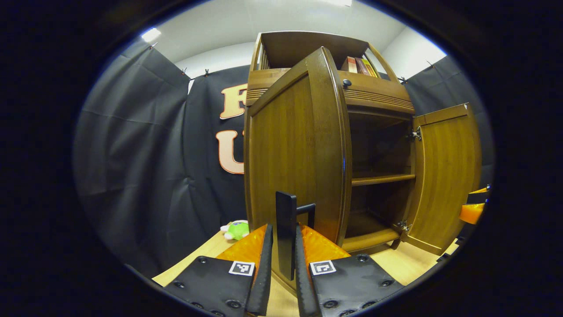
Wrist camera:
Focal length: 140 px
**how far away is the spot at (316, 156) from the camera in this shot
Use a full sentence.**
The distance from the camera to the spot at (316, 156) is 14.5 centimetres.

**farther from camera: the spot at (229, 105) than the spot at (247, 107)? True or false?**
True

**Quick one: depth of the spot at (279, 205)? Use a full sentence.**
The spot at (279, 205) lies at roughly 12.2 centimetres from the camera.

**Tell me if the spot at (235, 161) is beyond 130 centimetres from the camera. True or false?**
False

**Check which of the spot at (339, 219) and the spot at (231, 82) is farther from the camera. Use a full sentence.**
When the spot at (339, 219) and the spot at (231, 82) are compared by camera distance, the farther is the spot at (231, 82).

